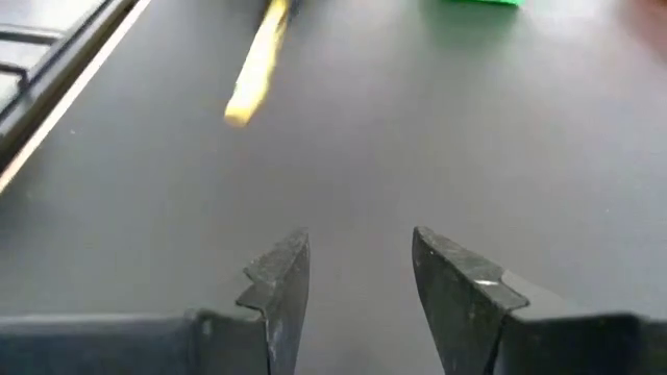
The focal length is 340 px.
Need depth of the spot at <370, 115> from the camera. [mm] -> The camera sees the spot at <370, 115> at a depth of 228 mm.
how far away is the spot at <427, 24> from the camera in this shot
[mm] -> The picture puts the spot at <427, 24> at a depth of 312 mm.
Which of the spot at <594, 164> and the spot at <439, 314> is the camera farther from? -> Seen from the camera, of the spot at <594, 164> and the spot at <439, 314> the further one is the spot at <594, 164>.
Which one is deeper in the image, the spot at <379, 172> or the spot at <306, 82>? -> Of the spot at <306, 82> and the spot at <379, 172>, the more remote from the camera is the spot at <306, 82>.
